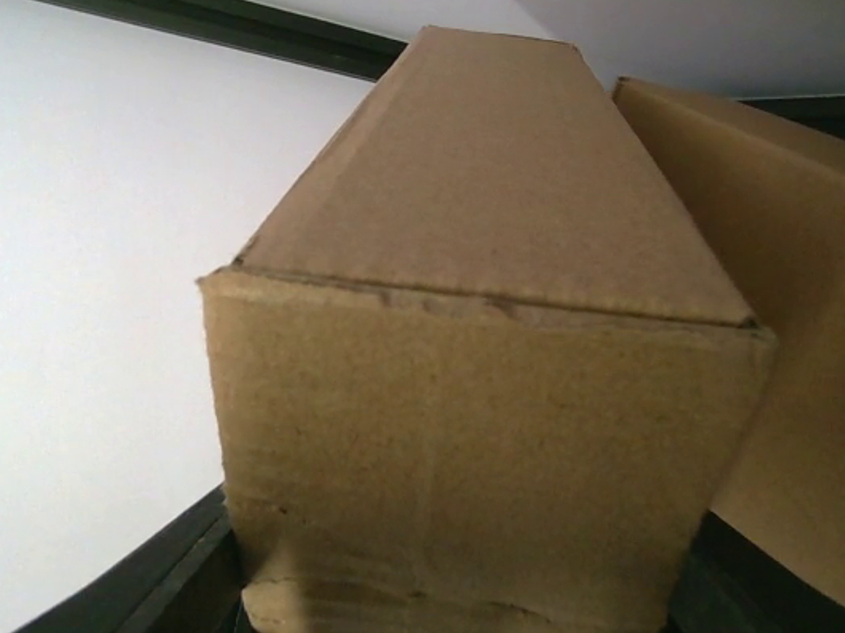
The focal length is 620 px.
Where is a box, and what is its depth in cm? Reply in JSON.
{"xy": [490, 357], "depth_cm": 5.3}
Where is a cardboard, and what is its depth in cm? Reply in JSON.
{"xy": [829, 233], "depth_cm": 11.8}
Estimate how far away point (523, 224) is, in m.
0.065
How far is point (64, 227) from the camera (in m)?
0.432
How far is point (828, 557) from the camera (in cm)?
11.1
